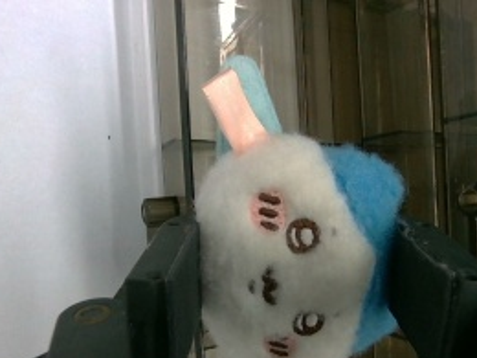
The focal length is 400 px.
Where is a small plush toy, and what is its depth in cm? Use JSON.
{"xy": [298, 201], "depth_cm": 7.8}
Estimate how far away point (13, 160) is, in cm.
12.6
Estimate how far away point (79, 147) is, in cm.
13.5
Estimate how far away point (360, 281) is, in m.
0.079
